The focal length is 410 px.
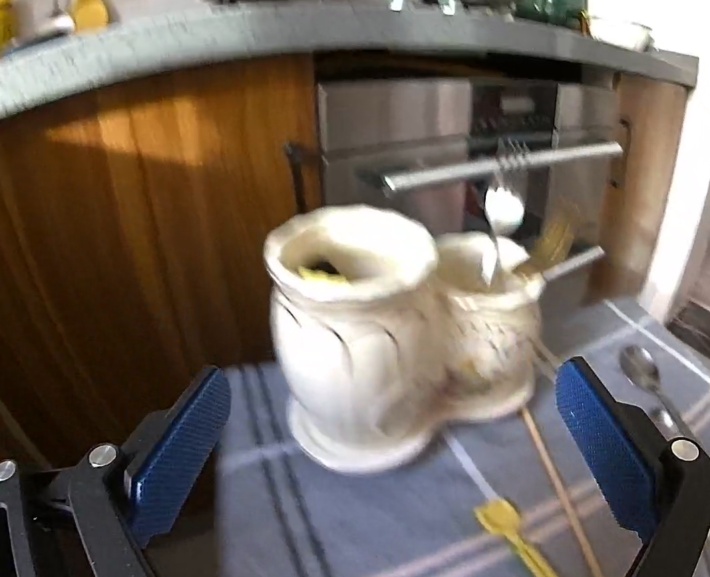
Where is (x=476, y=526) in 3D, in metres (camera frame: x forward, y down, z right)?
(0.217, 0.150, 0.071)

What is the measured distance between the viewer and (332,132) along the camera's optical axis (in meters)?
0.405

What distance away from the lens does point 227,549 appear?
8.29 inches

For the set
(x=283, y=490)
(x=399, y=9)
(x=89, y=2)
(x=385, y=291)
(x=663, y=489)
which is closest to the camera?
(x=663, y=489)

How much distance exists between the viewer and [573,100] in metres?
0.541

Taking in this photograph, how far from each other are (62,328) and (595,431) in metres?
0.469

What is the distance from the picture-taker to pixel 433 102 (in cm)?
43.9

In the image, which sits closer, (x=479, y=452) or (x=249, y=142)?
(x=479, y=452)

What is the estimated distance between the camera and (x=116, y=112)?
11.68 inches

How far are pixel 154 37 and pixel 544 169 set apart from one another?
0.572m

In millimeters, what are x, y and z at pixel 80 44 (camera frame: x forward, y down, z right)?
(231, -186, -229)

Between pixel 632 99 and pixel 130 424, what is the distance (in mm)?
1021

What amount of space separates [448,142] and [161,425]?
475mm

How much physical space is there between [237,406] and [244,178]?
217 millimetres

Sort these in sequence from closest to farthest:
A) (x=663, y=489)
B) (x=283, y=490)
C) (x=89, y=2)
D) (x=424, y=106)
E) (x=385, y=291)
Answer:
(x=663, y=489), (x=385, y=291), (x=283, y=490), (x=424, y=106), (x=89, y=2)

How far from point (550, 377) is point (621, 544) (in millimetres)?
162

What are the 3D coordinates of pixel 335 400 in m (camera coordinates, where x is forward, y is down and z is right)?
(0.207, 0.058, -0.011)

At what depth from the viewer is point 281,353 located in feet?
0.705

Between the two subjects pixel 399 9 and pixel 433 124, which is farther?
pixel 433 124

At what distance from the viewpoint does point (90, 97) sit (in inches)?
10.93

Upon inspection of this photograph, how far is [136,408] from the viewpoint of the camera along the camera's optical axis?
0.451 meters

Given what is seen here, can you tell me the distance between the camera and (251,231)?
419mm

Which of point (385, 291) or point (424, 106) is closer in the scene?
point (385, 291)
